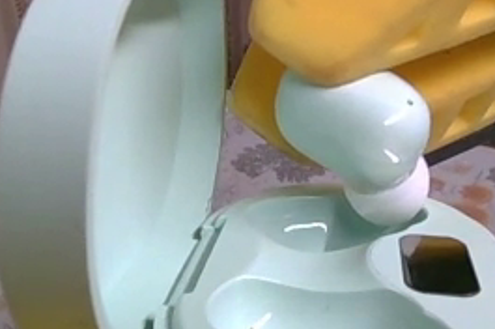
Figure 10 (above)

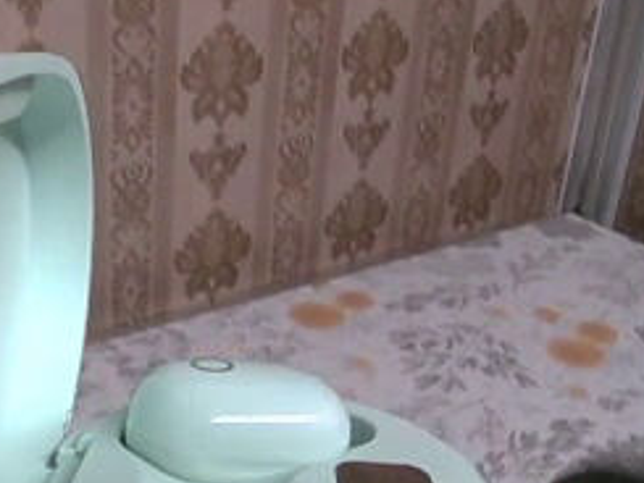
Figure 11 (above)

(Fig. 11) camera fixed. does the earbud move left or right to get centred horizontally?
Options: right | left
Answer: right
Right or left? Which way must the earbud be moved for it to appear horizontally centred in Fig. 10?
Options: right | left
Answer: left
